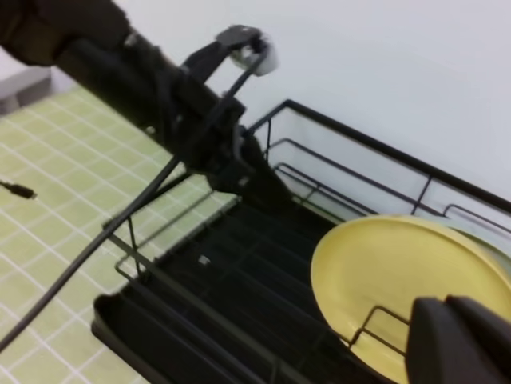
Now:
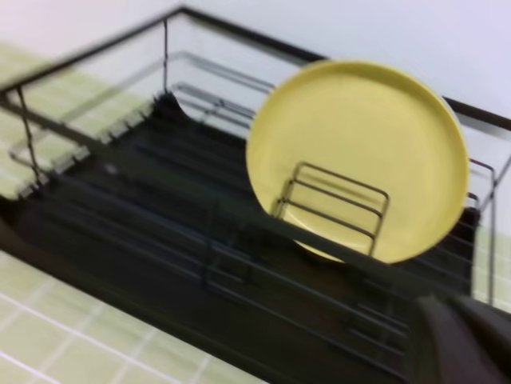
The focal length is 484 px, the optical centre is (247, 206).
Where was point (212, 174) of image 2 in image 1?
[297, 270]
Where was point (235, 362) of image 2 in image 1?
out of view
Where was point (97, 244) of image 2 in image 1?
[180, 347]
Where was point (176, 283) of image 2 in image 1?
out of view
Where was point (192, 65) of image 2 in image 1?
[293, 148]
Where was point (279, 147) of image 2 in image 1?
[357, 278]
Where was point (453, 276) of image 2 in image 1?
out of view
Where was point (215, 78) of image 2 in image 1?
[315, 164]
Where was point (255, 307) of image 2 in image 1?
out of view
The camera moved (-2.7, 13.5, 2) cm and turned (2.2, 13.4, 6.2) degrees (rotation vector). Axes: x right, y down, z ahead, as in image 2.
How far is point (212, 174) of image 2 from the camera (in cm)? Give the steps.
Match in image 1: (297, 270)
Lens distortion: small
Without the rotation = (297, 270) rotated by (-2.2, -13.4, -6.2) degrees = (191, 290)
Parallax in y = 290 - 174 = 116 px
Pixels from centre = 290 - 206 = 84 px
Depth = (focal length * move down - pixels from centre * move ahead) / parallax = (484 * 13.5 - 84 * 2) / 116 = (6534 - 168) / 116 = 6366 / 116 = 54.9 cm
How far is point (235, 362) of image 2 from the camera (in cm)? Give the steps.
Match in image 1: out of view, so can't triangulate
Depth ~ 36.7 cm
